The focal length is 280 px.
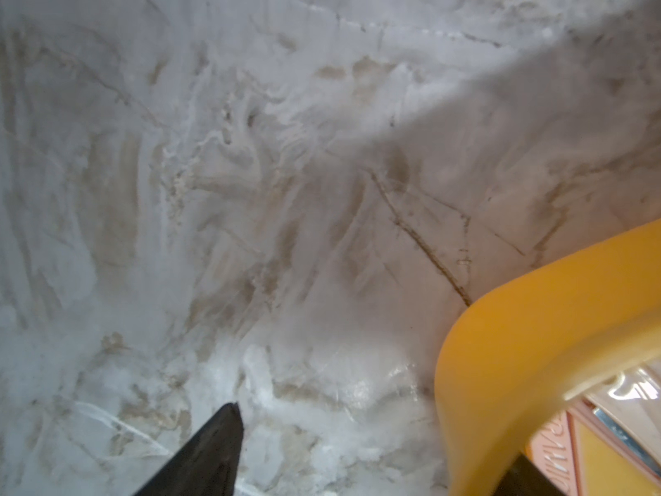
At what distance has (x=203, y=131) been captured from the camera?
4.42 inches

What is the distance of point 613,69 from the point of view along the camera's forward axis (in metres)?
0.09

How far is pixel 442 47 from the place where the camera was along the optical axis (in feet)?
0.31

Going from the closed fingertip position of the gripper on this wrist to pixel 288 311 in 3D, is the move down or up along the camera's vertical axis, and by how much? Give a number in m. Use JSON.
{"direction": "up", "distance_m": 0.028}

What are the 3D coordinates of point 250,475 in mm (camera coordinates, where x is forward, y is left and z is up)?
(137, 39, -106)

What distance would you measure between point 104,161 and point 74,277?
0.05 m

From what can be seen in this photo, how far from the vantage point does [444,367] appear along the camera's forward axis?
0.336 ft

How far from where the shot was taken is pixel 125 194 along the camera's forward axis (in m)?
0.12

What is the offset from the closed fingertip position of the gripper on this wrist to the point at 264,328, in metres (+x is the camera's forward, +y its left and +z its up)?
(0.029, 0.035, 0.021)

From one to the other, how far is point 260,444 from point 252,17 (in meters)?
0.17

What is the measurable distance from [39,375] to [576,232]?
24.7 centimetres

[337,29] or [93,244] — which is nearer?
[337,29]

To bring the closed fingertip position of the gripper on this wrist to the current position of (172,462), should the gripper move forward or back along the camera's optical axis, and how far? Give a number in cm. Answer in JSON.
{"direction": "back", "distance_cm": 2.4}

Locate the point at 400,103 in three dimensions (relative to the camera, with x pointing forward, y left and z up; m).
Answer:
(0.100, -0.025, 0.048)

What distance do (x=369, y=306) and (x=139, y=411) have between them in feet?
0.41

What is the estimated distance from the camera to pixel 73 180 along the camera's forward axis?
12.4 cm

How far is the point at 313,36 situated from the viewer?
10.1 cm

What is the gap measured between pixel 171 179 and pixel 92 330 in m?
0.08

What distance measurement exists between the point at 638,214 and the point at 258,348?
155 mm

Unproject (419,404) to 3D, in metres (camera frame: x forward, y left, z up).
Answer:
(0.118, -0.039, -0.064)

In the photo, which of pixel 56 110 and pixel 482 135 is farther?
pixel 56 110

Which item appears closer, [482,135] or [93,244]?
[482,135]

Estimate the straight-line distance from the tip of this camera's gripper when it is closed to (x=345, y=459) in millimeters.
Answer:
52

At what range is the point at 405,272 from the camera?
4.30 inches

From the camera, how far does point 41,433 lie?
0.15 meters
